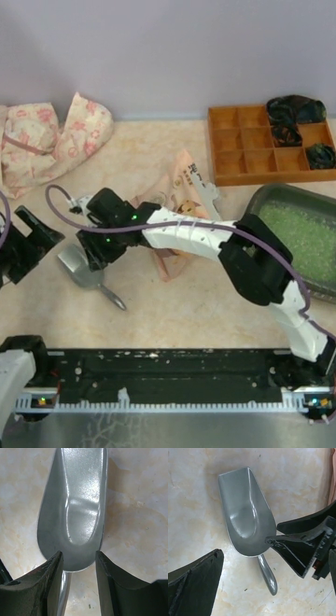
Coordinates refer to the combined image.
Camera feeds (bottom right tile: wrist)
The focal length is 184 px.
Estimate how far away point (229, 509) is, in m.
0.290
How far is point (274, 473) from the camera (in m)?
0.331
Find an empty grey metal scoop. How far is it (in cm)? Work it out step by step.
Position in the image: (246, 515)
Edges: (235, 470), (270, 592)
Apparent size = √((270 − 235)² + (592 − 470)²) = 127 px
True size ≈ 21.8 cm
Depth = focal length × true size / apparent size = 184 × 21.8 / 127 = 31.6 cm
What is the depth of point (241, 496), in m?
0.290
